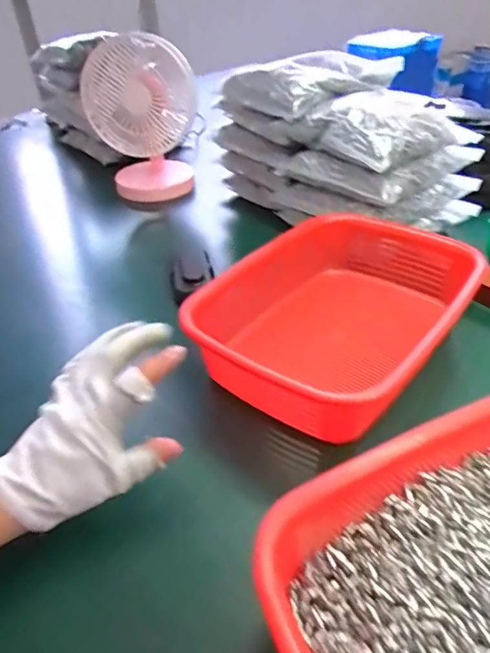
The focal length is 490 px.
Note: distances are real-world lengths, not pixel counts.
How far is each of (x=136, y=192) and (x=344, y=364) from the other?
0.533 meters

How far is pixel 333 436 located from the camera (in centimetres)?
40.2

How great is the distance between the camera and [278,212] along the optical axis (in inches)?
28.84

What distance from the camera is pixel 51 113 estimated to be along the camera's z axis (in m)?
1.255

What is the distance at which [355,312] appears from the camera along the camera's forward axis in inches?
20.34

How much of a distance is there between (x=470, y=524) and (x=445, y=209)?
0.490 metres

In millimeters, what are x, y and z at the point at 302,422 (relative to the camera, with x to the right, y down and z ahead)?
(47, 79, 405)

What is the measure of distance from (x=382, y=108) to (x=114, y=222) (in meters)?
0.667

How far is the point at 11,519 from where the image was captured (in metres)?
0.321

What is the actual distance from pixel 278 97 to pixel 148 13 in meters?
0.942

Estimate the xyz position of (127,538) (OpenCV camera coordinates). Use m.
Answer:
(-0.090, 0.162, 0.377)

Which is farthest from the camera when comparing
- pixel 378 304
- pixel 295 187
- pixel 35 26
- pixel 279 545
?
pixel 35 26

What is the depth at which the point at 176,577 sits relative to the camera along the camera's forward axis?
0.391 metres

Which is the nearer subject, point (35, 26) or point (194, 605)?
point (194, 605)

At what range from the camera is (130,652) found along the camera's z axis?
1.216 feet

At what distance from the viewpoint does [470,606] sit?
261 millimetres

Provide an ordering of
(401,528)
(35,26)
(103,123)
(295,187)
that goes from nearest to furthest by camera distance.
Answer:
(401,528), (295,187), (103,123), (35,26)

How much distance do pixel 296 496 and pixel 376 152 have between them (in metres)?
0.413

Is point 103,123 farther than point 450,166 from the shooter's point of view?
Yes

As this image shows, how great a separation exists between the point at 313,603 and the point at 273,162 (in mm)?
575

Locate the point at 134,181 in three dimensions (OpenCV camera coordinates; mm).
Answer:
(-208, -271, 924)

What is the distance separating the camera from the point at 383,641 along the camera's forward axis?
9.86 inches

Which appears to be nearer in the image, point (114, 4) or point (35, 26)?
point (35, 26)
